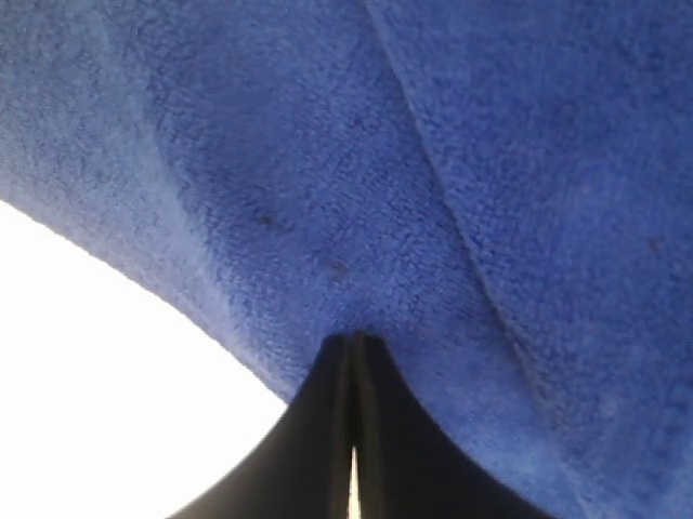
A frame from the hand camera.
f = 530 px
Estimate the camera's range to the surface at (x=348, y=174). Use inches. 4
Which of the surface at (x=128, y=455) and the surface at (x=327, y=497) is the camera farther from? surface at (x=128, y=455)
Can you estimate how far the surface at (x=77, y=325) is from the surface at (x=216, y=128) (inches)? 3
dist the surface at (x=327, y=497) to the surface at (x=128, y=455) (inches)? 5
Say which is nearer to the lens: the surface at (x=353, y=270) or the surface at (x=53, y=503). surface at (x=353, y=270)
What's the distance to the surface at (x=216, y=128) from the camera position (inches)? 4
